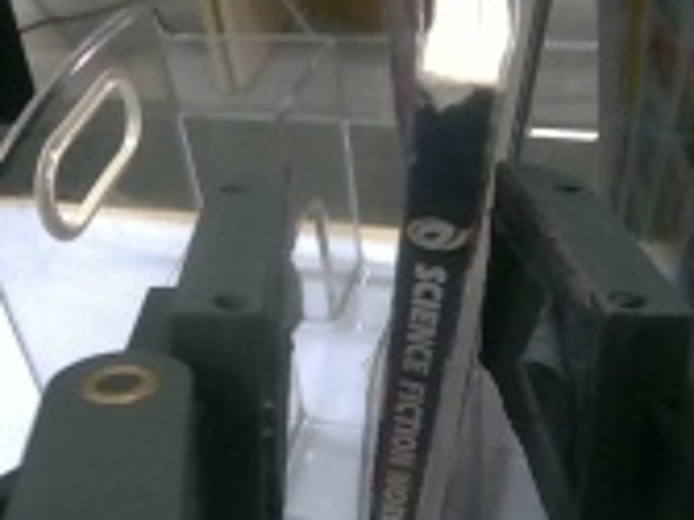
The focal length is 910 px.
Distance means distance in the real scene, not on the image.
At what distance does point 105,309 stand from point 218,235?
11.37 inches

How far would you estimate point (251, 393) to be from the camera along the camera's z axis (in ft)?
0.251

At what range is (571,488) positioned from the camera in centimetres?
8.3

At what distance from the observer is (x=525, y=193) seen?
97 mm

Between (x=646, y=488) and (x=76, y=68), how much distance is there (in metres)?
0.286

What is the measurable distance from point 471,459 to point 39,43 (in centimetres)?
202.6

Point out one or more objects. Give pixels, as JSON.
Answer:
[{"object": "thin magazine", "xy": [430, 364]}]

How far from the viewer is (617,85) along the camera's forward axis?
315 millimetres

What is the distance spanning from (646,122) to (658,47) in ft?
0.091

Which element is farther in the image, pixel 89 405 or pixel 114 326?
pixel 114 326

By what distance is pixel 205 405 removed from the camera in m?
0.077

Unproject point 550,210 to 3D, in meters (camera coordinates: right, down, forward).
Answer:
(0.021, -0.005, 0.093)

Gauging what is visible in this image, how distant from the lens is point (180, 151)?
425 mm

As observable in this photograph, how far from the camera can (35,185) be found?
0.308m

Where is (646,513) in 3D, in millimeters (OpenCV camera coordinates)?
(26, 22, 81)

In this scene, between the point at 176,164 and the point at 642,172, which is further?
the point at 176,164

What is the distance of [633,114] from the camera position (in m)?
0.298

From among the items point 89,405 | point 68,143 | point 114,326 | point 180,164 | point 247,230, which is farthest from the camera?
point 180,164
